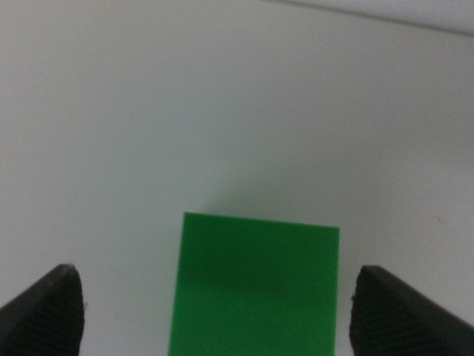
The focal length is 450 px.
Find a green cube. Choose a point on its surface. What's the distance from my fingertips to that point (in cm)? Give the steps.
Where the fingertips would meet: pixel (220, 296), depth ≈ 11.9 cm
Green cube: pixel (257, 291), depth ≈ 13.7 cm
Forward = object depth - fingertip depth = 13.7 - 11.9 = 1.8 cm
Right of the fingertips ≈ 1.2 cm
Down from the fingertips ≈ 0.3 cm
Total distance = √(forward² + right² + down²) = √(1.8² + 1.2² + 0.3²) = 2.2 cm
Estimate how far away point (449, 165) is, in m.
0.19
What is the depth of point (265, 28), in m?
0.19
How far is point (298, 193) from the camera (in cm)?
18.4
